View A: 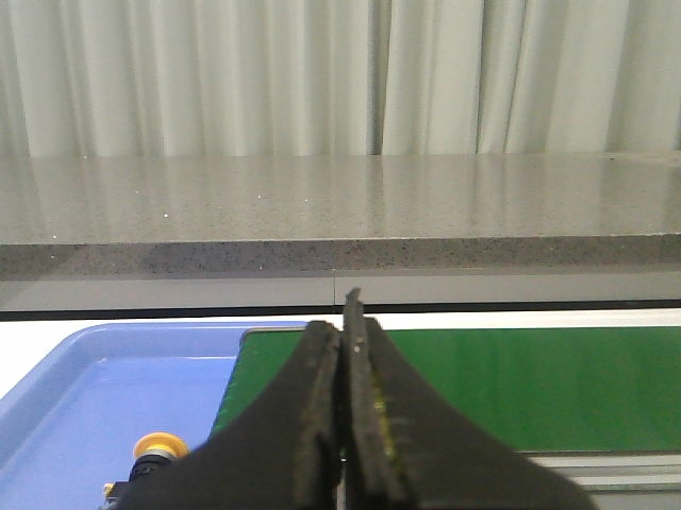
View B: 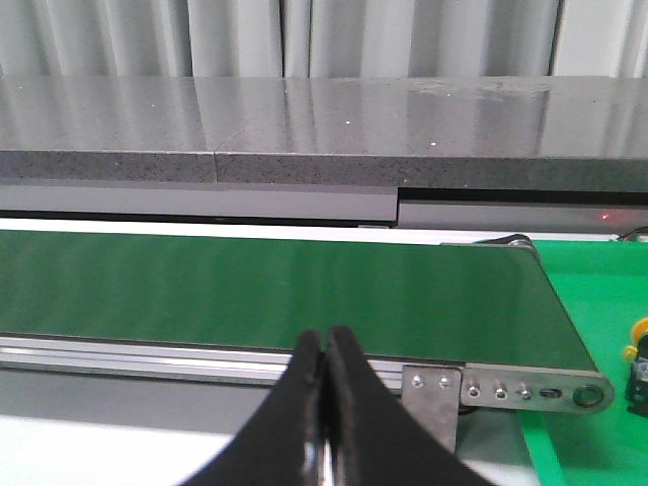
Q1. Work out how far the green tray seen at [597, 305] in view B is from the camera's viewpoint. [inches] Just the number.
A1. 18.1

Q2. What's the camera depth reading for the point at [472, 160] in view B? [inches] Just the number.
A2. 22.4

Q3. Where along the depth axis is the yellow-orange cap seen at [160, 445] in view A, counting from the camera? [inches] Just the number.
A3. 14.4

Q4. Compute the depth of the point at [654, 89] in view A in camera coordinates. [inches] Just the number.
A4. 45.7

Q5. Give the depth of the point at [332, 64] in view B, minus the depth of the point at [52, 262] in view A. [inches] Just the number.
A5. 23.2

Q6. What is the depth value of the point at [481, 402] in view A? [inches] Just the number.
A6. 13.8

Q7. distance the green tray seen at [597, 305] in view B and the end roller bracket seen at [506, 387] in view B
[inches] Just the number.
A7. 8.9

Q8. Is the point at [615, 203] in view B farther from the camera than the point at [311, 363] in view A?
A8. yes

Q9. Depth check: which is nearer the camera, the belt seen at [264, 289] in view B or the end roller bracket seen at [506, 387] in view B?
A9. end roller bracket

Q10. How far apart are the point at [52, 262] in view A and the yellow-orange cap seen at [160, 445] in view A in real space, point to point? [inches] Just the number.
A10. 13.0

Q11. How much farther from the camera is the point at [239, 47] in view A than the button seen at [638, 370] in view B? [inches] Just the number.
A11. 28.4

